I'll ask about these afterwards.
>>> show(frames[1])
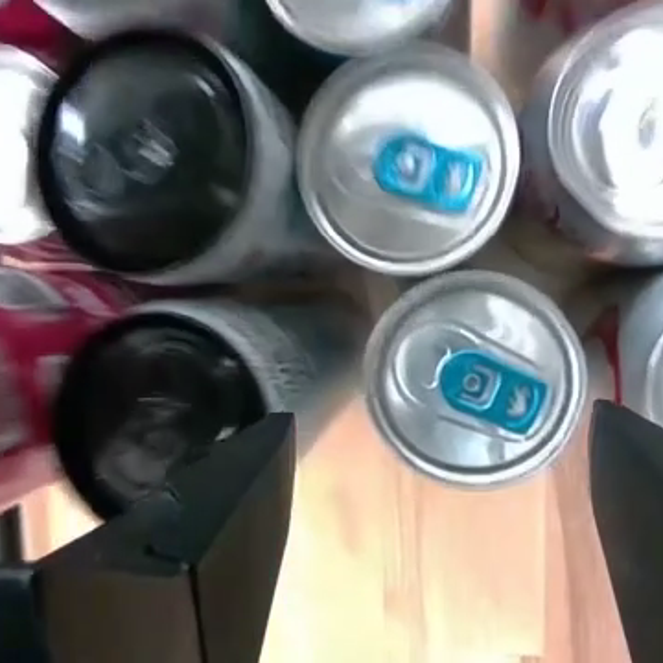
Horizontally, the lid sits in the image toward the right.
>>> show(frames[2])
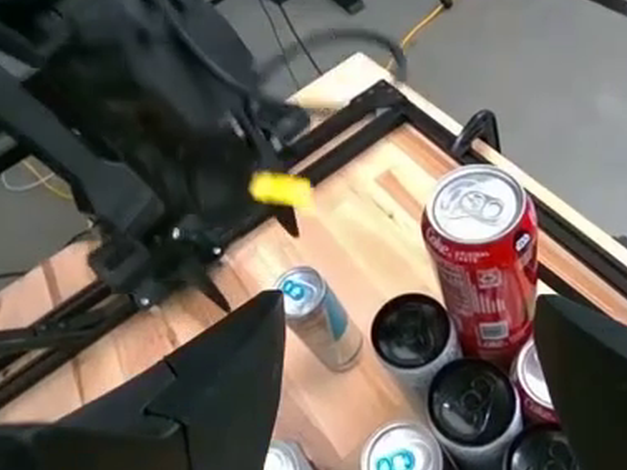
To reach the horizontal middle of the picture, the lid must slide left.
